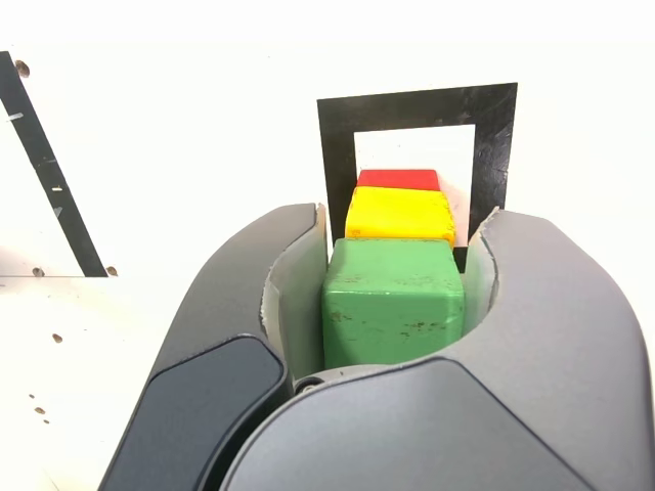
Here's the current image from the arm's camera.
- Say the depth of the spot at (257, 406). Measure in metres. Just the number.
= 0.064
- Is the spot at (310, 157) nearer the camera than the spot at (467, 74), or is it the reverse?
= spot at (467, 74)
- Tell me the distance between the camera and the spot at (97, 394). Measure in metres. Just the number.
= 0.362
